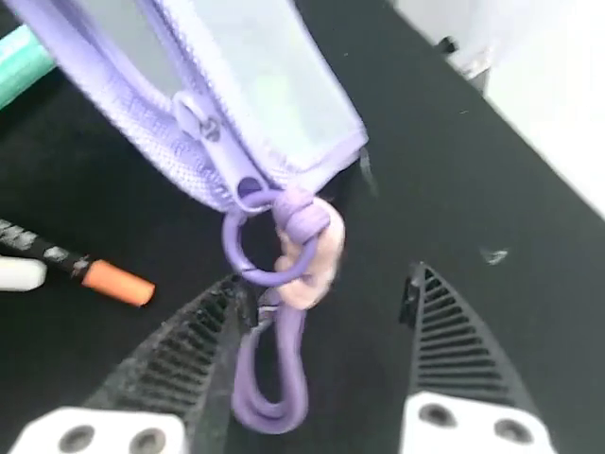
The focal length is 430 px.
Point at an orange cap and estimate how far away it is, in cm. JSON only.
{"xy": [106, 278], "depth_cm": 17.8}
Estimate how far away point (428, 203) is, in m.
0.315
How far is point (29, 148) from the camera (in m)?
0.191
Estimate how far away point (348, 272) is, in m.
0.252
